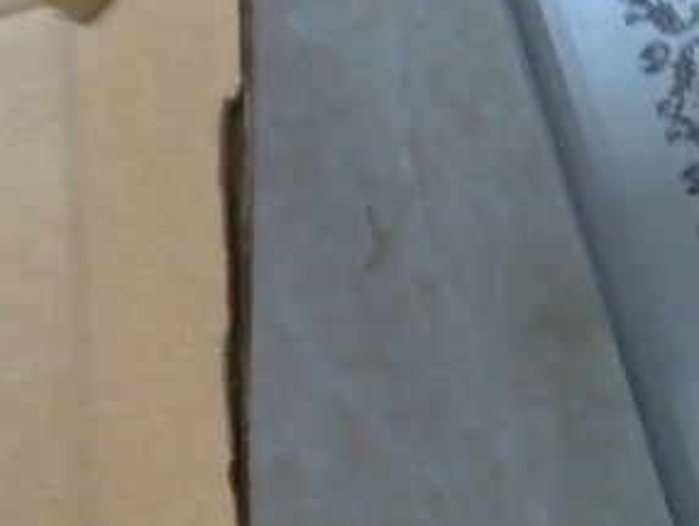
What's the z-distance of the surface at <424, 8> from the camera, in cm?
It's about 46.2 centimetres away.
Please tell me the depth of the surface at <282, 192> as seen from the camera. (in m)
0.377 metres.
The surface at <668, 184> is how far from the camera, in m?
0.462 metres or so.
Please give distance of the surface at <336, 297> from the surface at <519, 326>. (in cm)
That's roughly 9.1 centimetres.
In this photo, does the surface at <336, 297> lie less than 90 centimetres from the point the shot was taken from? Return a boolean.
True
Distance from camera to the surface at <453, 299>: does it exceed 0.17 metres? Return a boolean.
True
